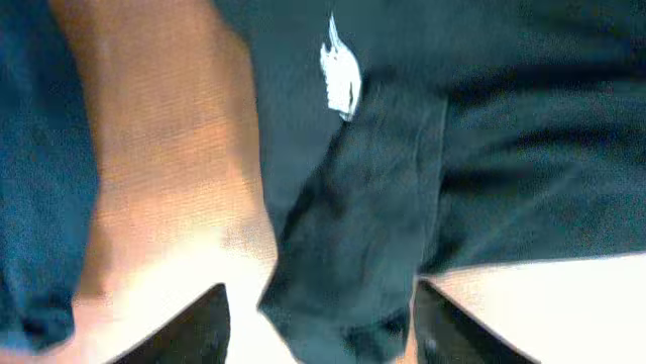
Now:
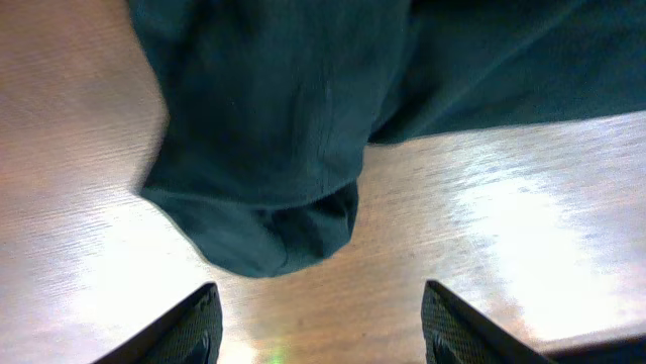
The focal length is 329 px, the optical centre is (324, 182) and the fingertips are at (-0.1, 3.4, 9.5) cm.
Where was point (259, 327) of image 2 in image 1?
out of view
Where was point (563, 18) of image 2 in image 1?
[558, 190]
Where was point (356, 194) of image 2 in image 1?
[409, 314]
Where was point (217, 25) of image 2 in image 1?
[318, 207]
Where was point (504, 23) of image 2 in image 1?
[511, 196]
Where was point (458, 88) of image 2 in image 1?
[482, 237]
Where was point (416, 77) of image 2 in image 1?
[447, 233]
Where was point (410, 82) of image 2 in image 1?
[444, 236]
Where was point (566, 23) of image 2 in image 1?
[561, 193]
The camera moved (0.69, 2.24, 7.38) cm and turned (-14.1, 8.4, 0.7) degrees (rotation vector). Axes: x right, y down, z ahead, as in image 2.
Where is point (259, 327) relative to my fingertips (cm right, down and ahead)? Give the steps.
Match in image 1: out of view, so can't triangulate
Depth by eye ≈ 23.5 cm
Right of the camera = (x - centre x) · depth / focal length = (259 - 324) · 23.5 / 329 = -4.6 cm
Down from the camera = (y - centre y) · depth / focal length = (327 - 182) · 23.5 / 329 = 10.4 cm
Offset = (right, down, depth) - fingertips = (-4.6, 10.4, 23.5) - (-0.1, 3.4, 9.5) = (-4.5, 7.0, 14.0) cm
Between the fingers? no
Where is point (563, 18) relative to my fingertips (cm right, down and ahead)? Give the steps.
Match in image 1: (558, 190)
Lens distortion: small
Without the rotation = (558, 190) rotated by (14.1, -8.4, -0.7) degrees = (496, 108)
Shift in y = 108 - 18 = 90 px
Pixels from centre = 108 - 182 = -74 px
Depth = (focal length · move down - pixels from centre · move ahead) / shift = (329 · 2.24 - (-74) · 7.38) / 90 = (736.96 - (-546.12)) / 90 = 1283.08 / 90 = 14.3 cm
Right of the camera ≈ 10.6 cm
Down from the camera ≈ -7.3 cm
Offset = (right, down, depth) - fingertips = (10.6, -7.3, 14.3) - (-0.1, 3.4, 9.5) = (10.7, -10.7, 4.8) cm
Between the fingers? no
